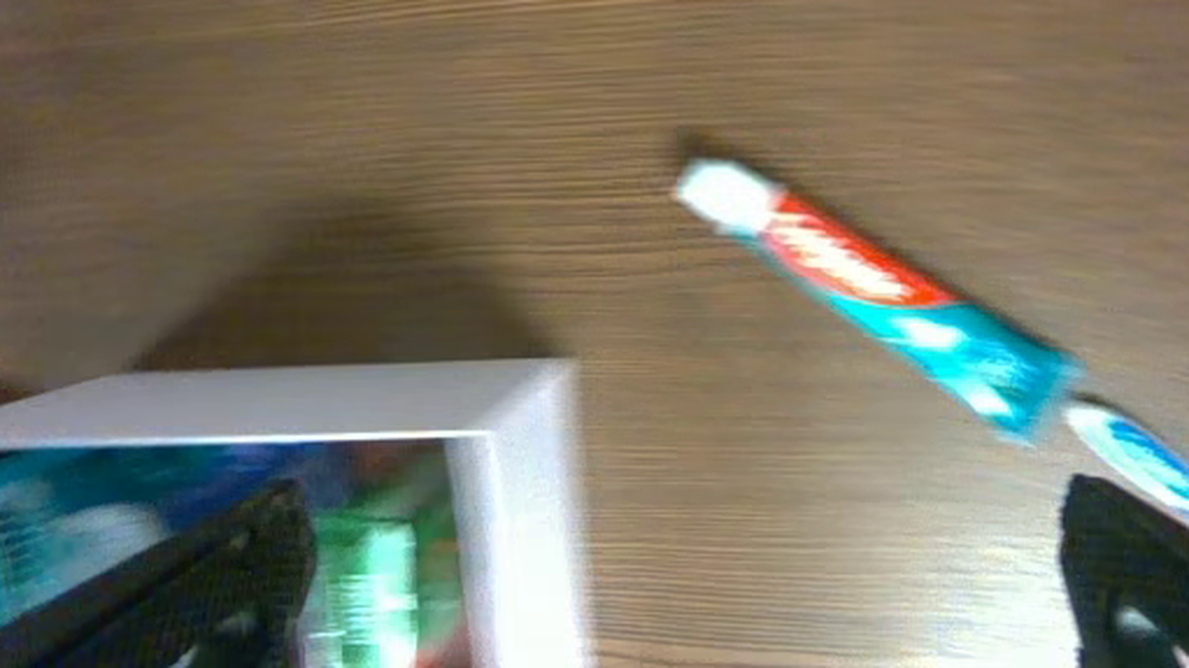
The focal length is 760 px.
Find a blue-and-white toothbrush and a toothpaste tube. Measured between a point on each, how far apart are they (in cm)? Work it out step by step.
Blue-and-white toothbrush: at (1120, 438), depth: about 25.9 cm
Toothpaste tube: at (1010, 375), depth: about 25.3 cm
Offset in the image plane: about 4.7 cm
Depth offset = 25.9 - 25.3 = 0.6 cm
Straight-line distance = sqrt(offset in the image plane^2 + depth offset^2) = sqrt(4.7^2 + 0.6^2) = 4.7 cm
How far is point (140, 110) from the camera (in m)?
0.30
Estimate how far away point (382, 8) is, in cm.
28.5
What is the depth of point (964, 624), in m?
0.27
